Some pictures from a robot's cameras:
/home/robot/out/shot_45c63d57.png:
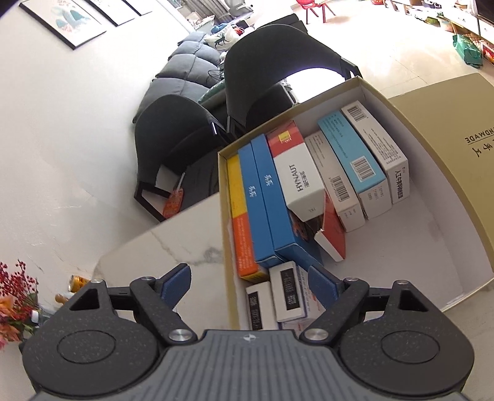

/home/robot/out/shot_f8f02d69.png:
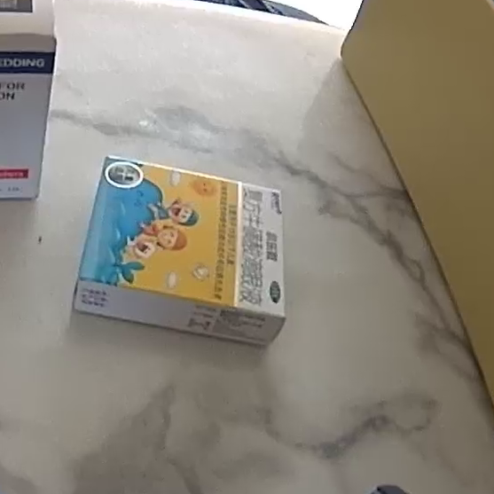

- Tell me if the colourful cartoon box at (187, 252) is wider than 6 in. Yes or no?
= no
